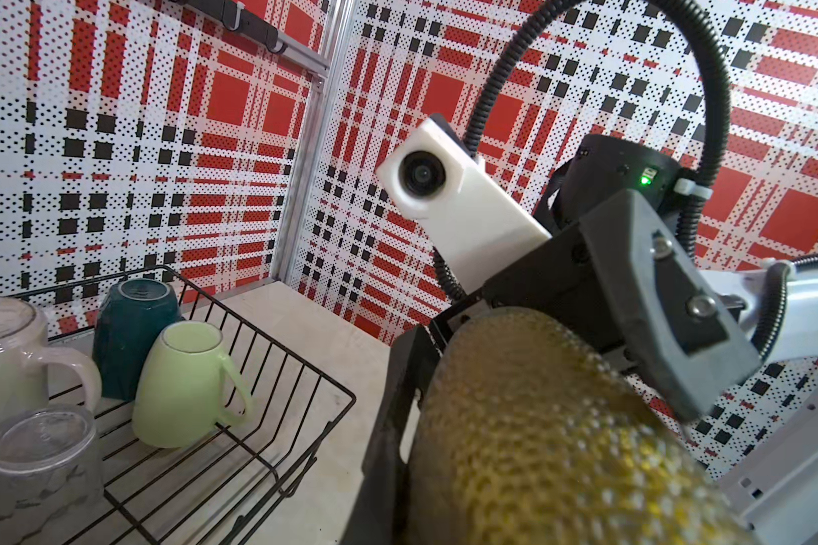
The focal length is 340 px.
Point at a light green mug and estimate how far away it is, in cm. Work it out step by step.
Pixel: (179, 408)
Edges: (159, 334), (201, 437)
Size in pixels = √((201 - 159)² + (437 - 334)²) = 111 px
Real size ≈ 11.9 cm
Depth = focal length × real size / size in pixels = 340 × 11.9 / 111 = 36.5 cm
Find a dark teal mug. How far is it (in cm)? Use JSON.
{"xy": [139, 308], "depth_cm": 36.1}
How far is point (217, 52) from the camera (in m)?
0.51
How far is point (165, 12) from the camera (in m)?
0.43
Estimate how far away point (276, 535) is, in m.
0.34
